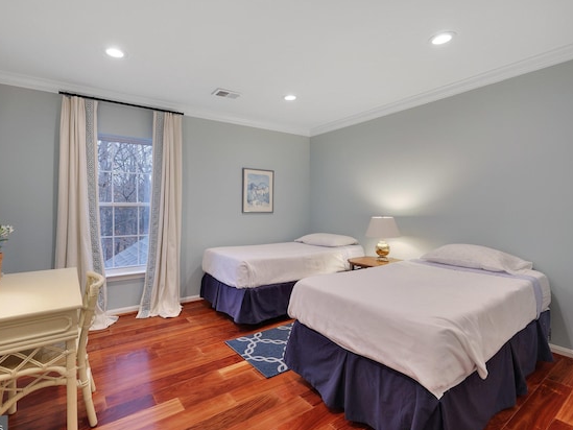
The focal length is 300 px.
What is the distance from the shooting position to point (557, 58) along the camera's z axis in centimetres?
260

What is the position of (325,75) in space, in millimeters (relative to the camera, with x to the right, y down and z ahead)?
(363, -1344, 2900)

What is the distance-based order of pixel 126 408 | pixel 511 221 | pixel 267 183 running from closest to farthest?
pixel 126 408, pixel 511 221, pixel 267 183

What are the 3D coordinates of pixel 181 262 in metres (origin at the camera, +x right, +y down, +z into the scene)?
(-1.36, 0.61, 3.73)

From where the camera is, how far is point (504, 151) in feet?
9.60

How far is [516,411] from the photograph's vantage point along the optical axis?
1918 millimetres

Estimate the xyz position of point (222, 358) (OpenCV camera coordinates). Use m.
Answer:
(-0.54, 1.21, 2.47)

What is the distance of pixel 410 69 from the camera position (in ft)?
9.19

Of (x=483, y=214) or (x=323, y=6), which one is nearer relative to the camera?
(x=323, y=6)

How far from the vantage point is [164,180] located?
3445 millimetres

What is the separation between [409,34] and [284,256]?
92.9 inches

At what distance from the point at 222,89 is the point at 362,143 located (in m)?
2.04

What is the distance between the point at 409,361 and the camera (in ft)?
4.90

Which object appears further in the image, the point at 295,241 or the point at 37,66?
the point at 295,241

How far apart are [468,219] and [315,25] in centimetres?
239

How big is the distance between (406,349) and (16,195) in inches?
142

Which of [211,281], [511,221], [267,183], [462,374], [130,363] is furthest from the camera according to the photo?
[267,183]

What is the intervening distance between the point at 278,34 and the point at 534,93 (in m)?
2.32

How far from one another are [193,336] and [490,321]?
2.42 m

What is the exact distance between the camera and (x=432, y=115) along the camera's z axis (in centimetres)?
343

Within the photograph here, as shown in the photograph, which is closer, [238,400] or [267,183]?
[238,400]

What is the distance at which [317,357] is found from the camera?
2.02m

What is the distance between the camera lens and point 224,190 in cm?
408
